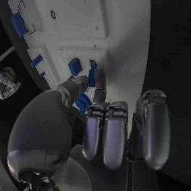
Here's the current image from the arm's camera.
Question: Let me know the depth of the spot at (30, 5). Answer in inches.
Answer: 4.9 in.

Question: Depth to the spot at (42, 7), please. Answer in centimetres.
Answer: 12.8 cm.

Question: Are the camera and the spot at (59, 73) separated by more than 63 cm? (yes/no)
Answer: No.

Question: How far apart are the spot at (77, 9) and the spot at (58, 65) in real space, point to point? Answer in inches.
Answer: 6.5 in.

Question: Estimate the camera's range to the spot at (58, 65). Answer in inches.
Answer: 9.3 in.

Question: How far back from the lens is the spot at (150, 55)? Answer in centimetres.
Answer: 9.8 cm.

